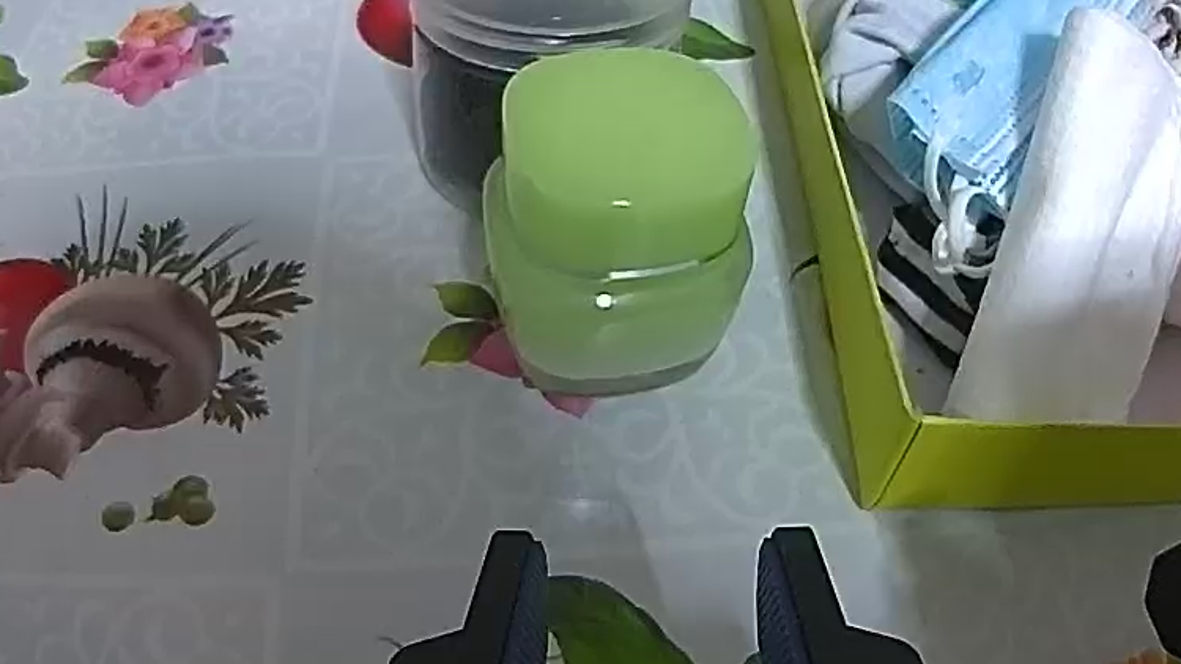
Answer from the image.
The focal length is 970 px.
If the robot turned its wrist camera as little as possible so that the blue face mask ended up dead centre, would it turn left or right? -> right
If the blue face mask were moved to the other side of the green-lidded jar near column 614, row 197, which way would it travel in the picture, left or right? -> left
